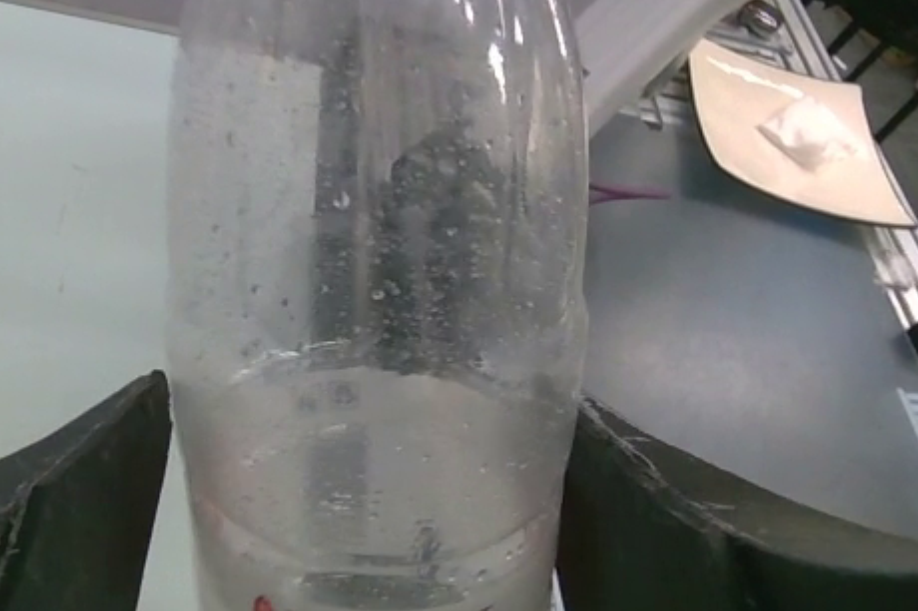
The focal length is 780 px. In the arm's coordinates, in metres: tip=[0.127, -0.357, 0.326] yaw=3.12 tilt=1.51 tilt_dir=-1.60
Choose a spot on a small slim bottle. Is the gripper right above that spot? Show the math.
Small slim bottle: at (380, 126)
Where the gripper would land: (348, 394)
Gap right in the picture ≈ -0.013 m, after correcting for the viewing angle (in raw pixels, the point is right of the landing spot)
Gap up in the picture ≈ -0.008 m, after correcting for the viewing angle (in raw pixels, the point is above the landing spot)
Picture right, in the arm's axes = (cos(yaw), sin(yaw)) = (cos(3.12), sin(3.12)) = (-1.000, 0.022)
Picture up, in the arm's axes = (-sin(yaw), cos(yaw)) = (-0.022, -1.000)
Move = gap right · picture right + gap up · picture up = -0.013 · (-1.000, 0.022) + (-0.008) · (-0.022, -1.000) = (0.013, 0.008) m
Goal = tip + move = (0.127, -0.357) + (0.013, 0.008) = (0.140, -0.349) m
Distance to move = √(0.013² + 0.008²) = 0.015 m
Lined up (within 0.02 m)? 0.015 < 0.02, so yes
